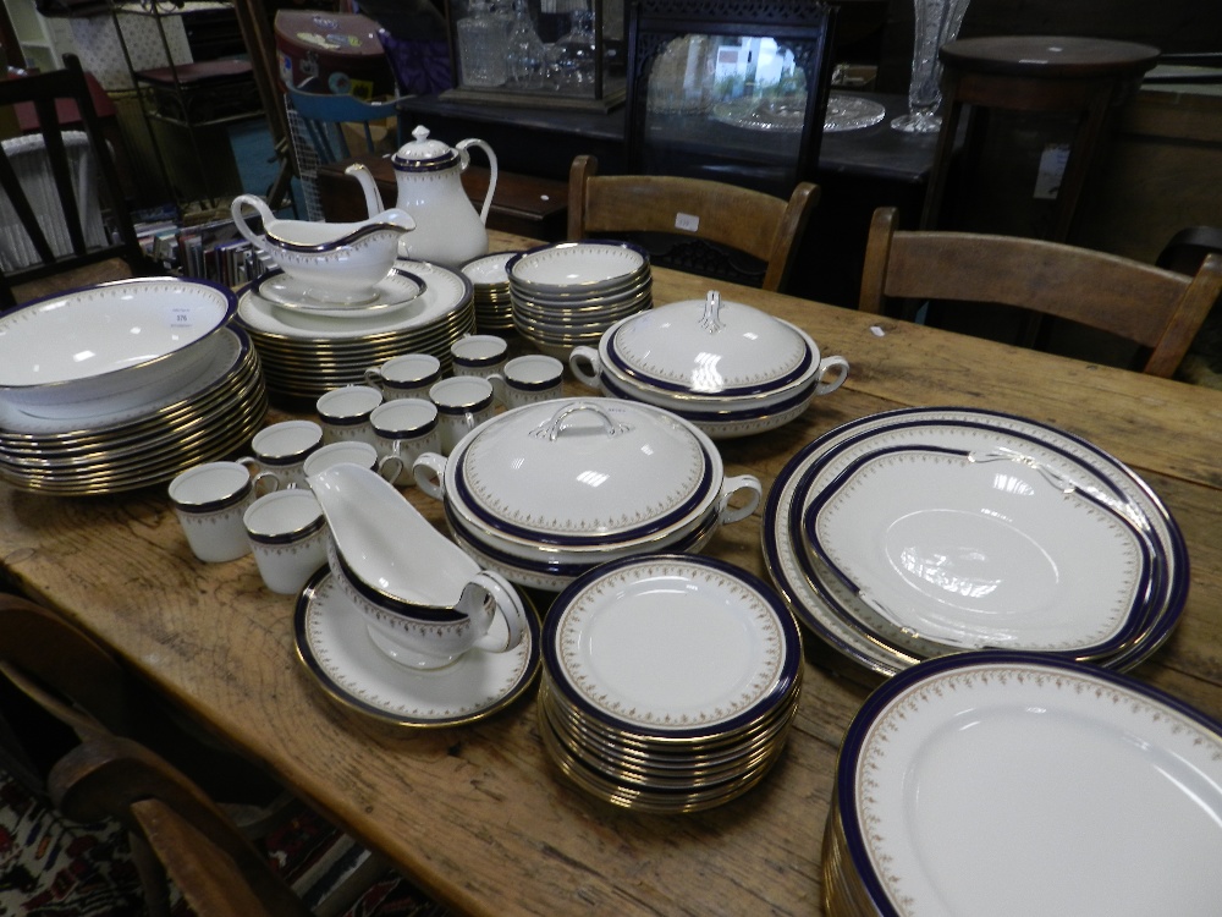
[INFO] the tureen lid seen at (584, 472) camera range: 73 cm
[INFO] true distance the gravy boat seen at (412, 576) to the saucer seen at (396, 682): 8 cm
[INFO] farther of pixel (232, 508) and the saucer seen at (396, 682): Pixel (232, 508)
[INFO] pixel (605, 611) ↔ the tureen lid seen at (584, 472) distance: 12 cm
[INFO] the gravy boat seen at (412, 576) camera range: 72 cm
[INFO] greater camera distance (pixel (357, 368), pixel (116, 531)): Pixel (357, 368)
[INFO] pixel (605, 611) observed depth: 65 cm
